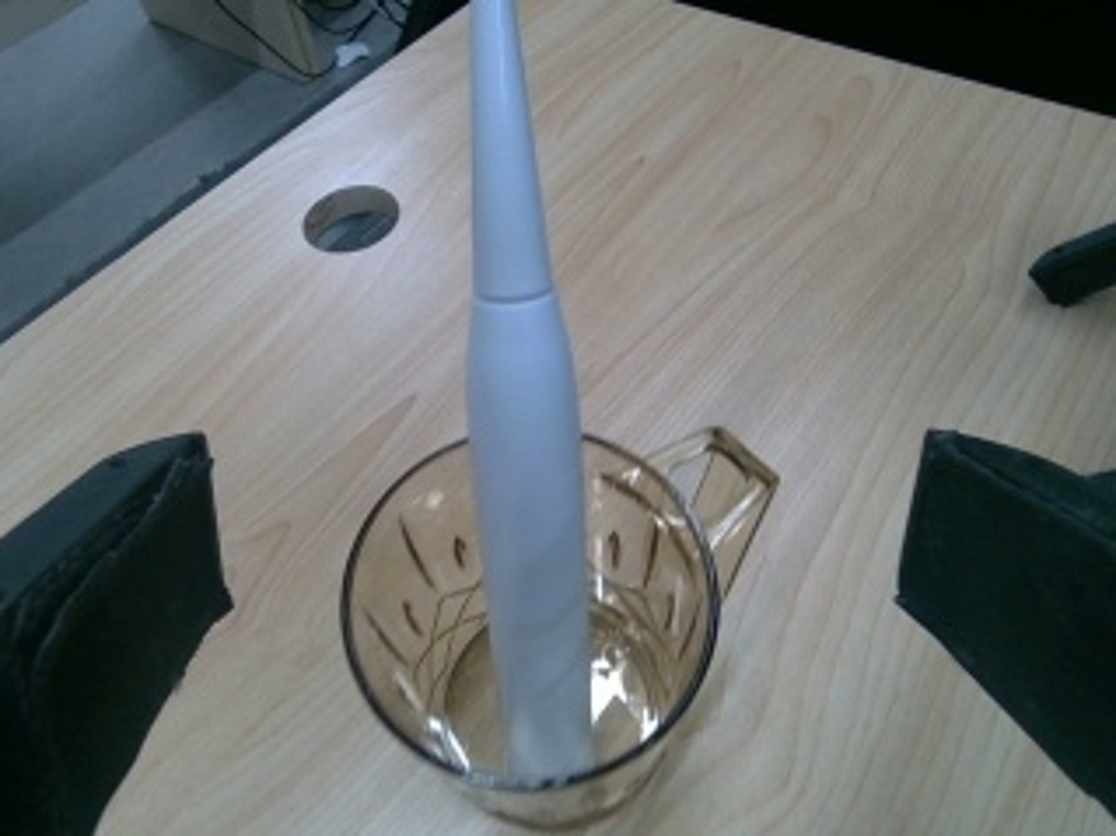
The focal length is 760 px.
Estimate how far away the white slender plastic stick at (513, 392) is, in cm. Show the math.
True size ≈ 2.1 cm
Edges: (466, 396), (574, 388)
Apparent size = sqrt((574 - 466)^2 + (396 - 388)^2) = 108 px
Depth = focal length * true size / apparent size = 760 * 2.1 / 108 = 14.8 cm
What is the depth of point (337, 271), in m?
0.36
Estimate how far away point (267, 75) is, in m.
1.53
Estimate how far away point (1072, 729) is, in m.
0.07
